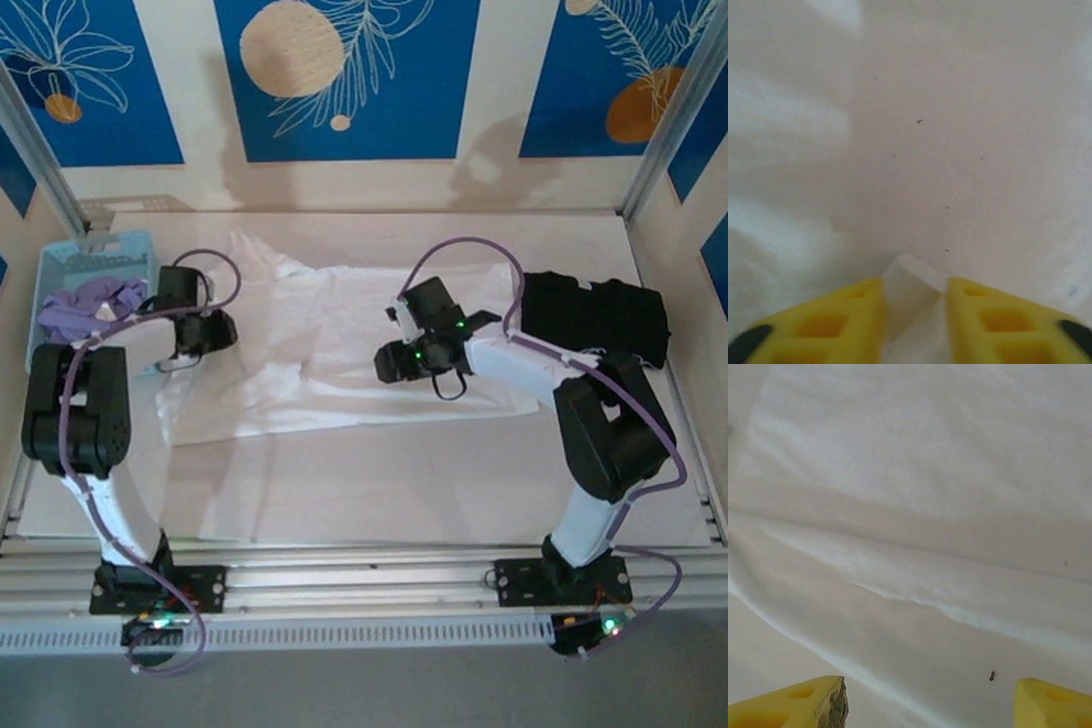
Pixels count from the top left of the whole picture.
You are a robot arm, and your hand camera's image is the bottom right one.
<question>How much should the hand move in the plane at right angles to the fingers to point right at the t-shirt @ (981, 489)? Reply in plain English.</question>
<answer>Needs 0.8 inches right and 1.4 inches up to point at the t-shirt @ (981, 489).</answer>
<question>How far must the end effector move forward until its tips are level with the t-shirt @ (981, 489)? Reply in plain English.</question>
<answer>3.0 inches ahead.</answer>
